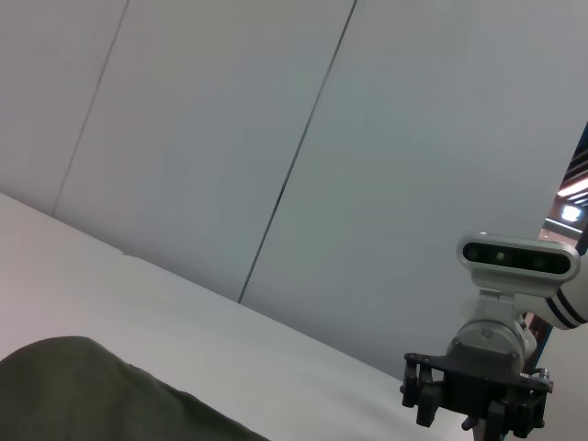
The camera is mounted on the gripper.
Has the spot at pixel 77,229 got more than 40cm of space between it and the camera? Yes.
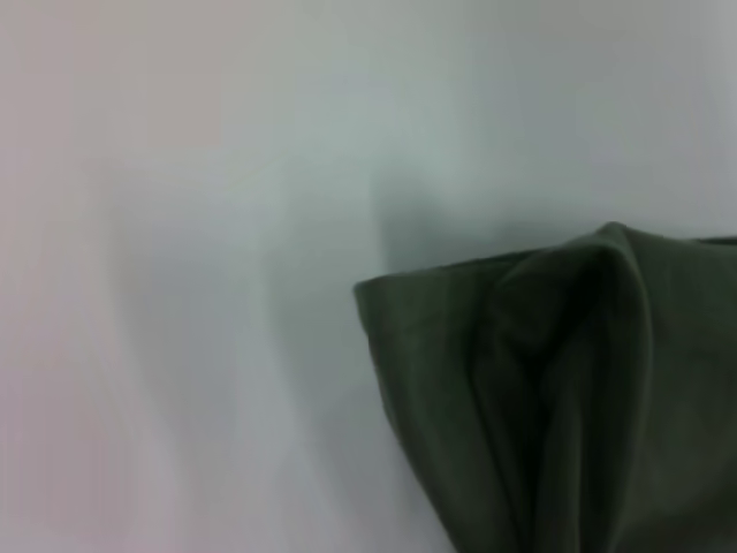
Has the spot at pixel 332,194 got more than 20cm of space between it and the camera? Yes.
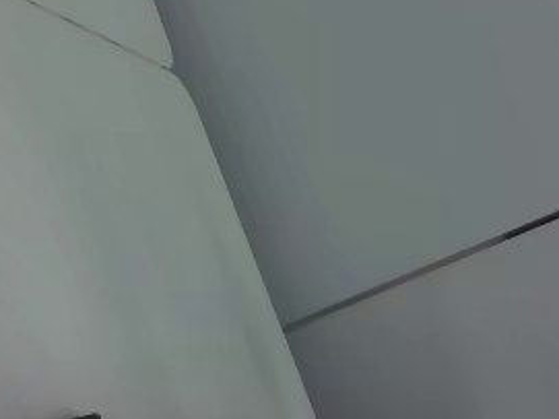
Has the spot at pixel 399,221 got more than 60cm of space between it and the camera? Yes.
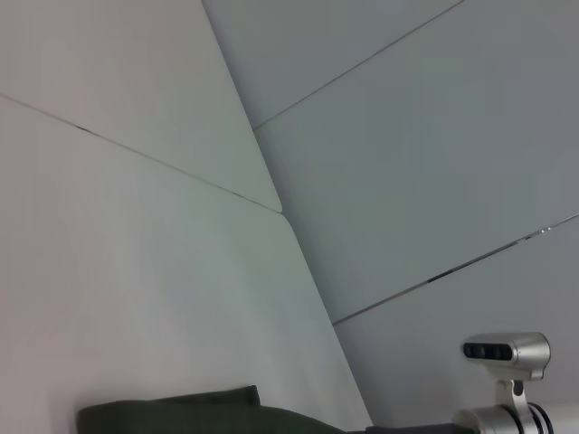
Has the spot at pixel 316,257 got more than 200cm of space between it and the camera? No.
